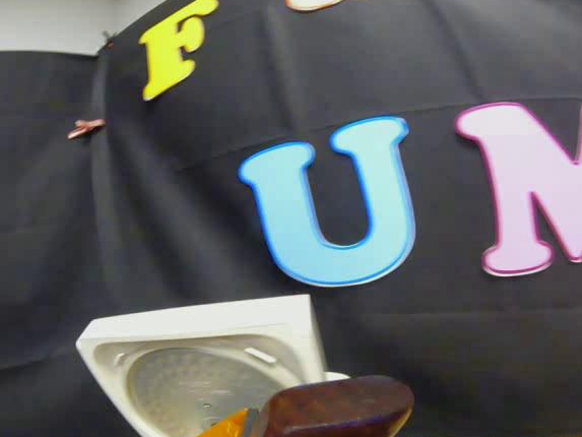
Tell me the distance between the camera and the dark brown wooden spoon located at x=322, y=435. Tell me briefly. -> 5.1 cm from the camera.
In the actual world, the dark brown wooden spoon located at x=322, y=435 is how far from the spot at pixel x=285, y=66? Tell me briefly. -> About 68.1 cm, straight-line.
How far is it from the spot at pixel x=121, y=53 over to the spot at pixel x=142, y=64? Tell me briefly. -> ~15.4 cm
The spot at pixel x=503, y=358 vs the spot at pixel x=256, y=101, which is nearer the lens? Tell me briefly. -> Going with the spot at pixel x=503, y=358.
